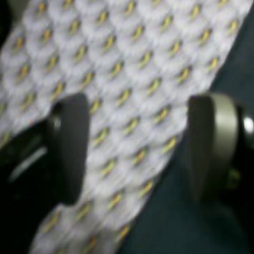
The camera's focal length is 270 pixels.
Operator: Estimate depth: the spot at <119, 207>. A rough figure will do. Spell it out.
Robot: Twenty-three centimetres.
Operator: What is the depth value of the tablecloth at <126, 36>? A rough figure will do. Spell it out.
Robot: Twenty-five centimetres.
Operator: Find the depth of the spot at <127, 94>. A rough figure will do. Spell it out.
Robot: Twenty-four centimetres.
Operator: What's the range from the camera to the spot at <103, 223>? A rough figure will do. Spell it out.
Robot: Twenty-three centimetres.
Operator: What's the distance to the spot at <136, 159> from the camera position? A rough figure will do. Spell it out.
Robot: Twenty-three centimetres.
Operator: How far are the tablecloth at <126, 36> and the spot at <63, 240> from each other? A rough figure will do. Spell it out.
Robot: Nineteen centimetres.
